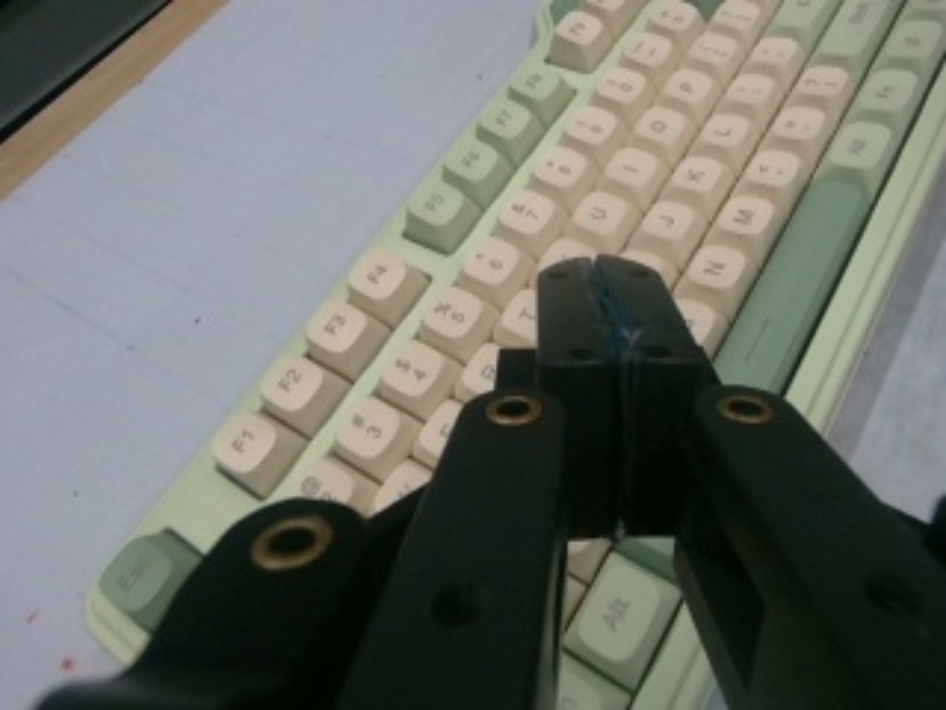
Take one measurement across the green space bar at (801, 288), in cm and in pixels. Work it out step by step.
Real size ≈ 1.7 cm
Opposite edges: (764, 270), (825, 300)
Size in the image = sqrt((825 - 764)^2 + (300 - 270)^2) = 68 px
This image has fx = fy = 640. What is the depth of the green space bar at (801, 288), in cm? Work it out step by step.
Distance = focal length * real size / size in the image = 640 * 1.7 / 68 = 16.0 cm
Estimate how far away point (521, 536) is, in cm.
6.0
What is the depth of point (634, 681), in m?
0.13
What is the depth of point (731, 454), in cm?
7.2
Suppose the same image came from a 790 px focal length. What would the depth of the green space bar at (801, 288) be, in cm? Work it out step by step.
Distance = focal length * real size / size in the image = 790 * 1.7 / 68 = 19.8 cm
